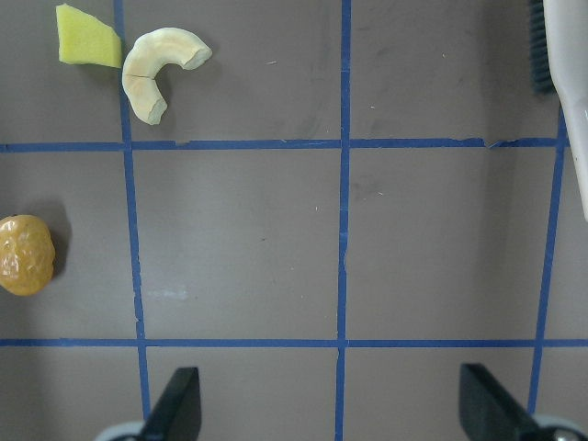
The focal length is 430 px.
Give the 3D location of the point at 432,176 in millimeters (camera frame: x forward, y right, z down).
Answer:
(480, 154, -51)

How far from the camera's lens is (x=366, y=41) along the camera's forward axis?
455 millimetres

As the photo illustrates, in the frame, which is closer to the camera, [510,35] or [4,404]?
[510,35]

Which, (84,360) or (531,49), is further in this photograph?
(84,360)

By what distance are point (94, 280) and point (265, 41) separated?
34.2 cm

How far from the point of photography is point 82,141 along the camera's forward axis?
0.482 m

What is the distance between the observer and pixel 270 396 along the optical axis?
535mm

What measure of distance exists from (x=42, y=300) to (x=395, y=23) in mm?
520

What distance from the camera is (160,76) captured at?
0.469 meters

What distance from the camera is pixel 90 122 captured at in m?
0.479

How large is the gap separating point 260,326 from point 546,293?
342 millimetres

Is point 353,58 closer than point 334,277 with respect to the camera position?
Yes

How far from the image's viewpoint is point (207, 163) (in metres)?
0.483

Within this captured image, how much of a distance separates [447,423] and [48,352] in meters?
0.510

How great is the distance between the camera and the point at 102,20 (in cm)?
46.1

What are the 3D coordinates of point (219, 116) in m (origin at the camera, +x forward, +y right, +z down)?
(0.474, -0.085, -0.118)

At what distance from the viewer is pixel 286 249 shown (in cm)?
49.9

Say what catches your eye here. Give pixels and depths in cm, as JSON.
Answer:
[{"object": "crescent", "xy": [157, 64], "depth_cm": 44.7}, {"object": "wedge", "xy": [87, 38], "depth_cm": 43.8}]
